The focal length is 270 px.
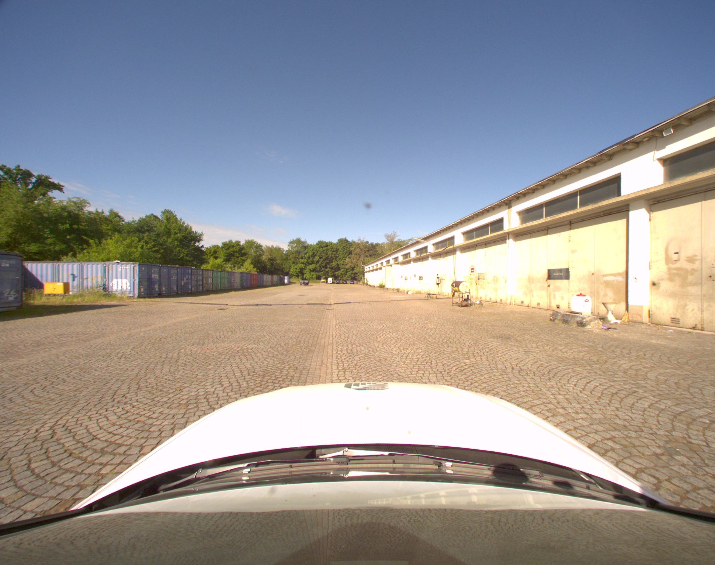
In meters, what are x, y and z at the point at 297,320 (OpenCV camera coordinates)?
(-2.53, 1.50, 10.36)

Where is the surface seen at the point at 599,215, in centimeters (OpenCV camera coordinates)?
(843, -229, 954)

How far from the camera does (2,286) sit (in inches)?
442

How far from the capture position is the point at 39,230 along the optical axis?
109 ft

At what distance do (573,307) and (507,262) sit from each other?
6.56m

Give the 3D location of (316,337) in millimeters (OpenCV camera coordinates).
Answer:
(-1275, 1534, 7385)

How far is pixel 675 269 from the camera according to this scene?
24.3ft

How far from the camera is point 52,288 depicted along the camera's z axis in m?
17.1

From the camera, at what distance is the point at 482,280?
1713 centimetres

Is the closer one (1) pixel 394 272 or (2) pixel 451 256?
(2) pixel 451 256

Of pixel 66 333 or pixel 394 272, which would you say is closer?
pixel 66 333

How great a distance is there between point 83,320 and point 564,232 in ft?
61.9

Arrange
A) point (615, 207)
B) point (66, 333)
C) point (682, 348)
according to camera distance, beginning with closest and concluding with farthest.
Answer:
point (682, 348)
point (66, 333)
point (615, 207)

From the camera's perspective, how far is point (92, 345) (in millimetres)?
6326

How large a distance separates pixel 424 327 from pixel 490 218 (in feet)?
35.4

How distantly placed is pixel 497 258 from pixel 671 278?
8172 mm

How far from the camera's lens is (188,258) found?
193 feet

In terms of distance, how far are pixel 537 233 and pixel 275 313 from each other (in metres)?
12.8

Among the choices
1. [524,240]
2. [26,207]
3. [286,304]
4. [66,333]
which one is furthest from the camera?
[26,207]

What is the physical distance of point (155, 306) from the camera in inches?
585

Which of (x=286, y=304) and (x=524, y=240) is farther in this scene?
(x=286, y=304)

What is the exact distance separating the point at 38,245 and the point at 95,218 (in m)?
9.73

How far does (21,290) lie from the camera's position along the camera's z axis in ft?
39.1
